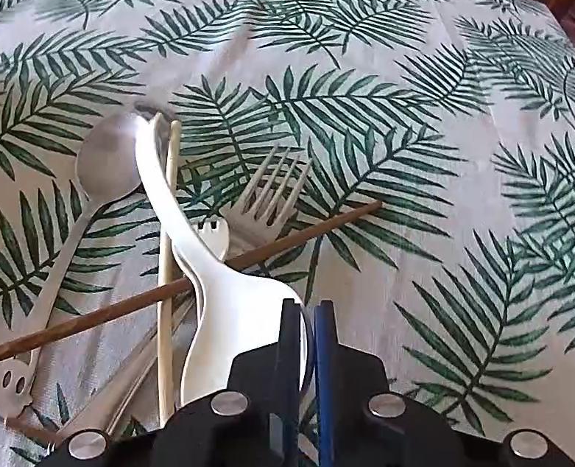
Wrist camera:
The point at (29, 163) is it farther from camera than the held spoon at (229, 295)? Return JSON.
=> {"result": true}
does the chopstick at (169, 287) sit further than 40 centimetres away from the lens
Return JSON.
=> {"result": false}
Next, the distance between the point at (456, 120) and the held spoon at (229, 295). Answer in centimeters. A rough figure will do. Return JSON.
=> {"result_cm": 21}
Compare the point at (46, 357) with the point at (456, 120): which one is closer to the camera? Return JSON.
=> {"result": "point at (46, 357)"}
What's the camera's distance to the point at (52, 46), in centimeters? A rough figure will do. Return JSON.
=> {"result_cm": 29}
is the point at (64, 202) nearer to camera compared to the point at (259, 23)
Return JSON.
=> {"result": true}
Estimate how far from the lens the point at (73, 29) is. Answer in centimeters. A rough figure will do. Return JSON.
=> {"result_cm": 31}
